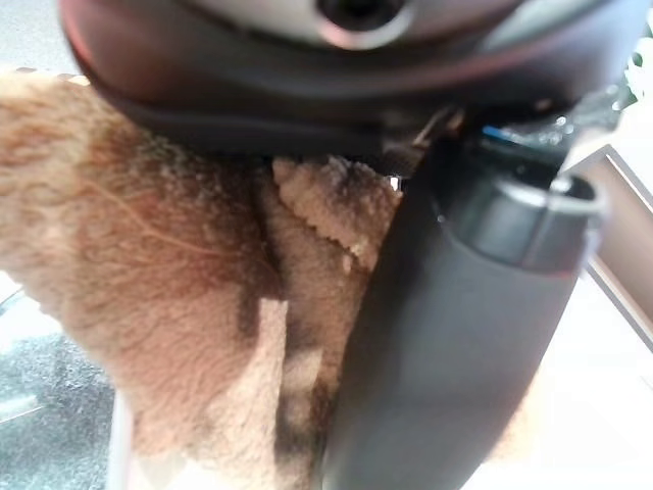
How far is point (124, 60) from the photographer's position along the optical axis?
0.045 metres

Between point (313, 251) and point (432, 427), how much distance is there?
0.145ft

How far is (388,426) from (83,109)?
8.5cm

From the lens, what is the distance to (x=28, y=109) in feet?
0.187

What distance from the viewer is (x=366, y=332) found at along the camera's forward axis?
62 millimetres

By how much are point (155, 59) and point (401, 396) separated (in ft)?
0.224

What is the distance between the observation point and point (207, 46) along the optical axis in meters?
0.042

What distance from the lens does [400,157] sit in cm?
6.4

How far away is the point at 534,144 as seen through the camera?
4.9cm

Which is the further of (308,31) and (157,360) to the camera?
(157,360)

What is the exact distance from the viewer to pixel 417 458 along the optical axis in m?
0.064

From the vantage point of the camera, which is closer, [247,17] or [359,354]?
[247,17]

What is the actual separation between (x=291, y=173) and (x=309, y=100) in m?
0.023

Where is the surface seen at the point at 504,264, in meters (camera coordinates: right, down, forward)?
(0.025, 0.002, 0.048)

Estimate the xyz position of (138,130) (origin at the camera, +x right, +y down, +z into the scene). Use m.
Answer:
(-0.039, -0.024, 0.060)

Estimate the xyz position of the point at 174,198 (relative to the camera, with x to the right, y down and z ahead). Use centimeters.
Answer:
(-3.3, -1.1, 6.2)

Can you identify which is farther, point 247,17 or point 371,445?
point 371,445

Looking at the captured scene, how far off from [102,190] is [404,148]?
0.057 meters

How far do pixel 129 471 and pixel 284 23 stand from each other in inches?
5.04

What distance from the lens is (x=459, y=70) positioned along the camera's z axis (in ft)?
0.145

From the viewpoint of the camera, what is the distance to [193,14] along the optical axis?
1.56 inches
